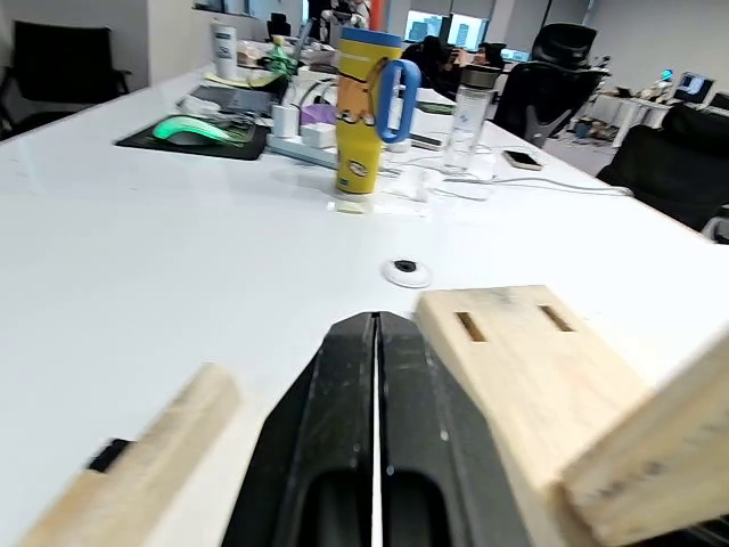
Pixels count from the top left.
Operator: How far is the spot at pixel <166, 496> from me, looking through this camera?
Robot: approx. 15.8 cm
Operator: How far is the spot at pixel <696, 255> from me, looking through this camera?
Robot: approx. 49.3 cm
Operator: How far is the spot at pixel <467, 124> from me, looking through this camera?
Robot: approx. 66.7 cm
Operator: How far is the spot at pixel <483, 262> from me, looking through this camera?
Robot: approx. 38.9 cm
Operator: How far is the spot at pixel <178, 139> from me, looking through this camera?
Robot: approx. 54.4 cm
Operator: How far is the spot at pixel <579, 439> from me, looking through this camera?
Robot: approx. 19.0 cm
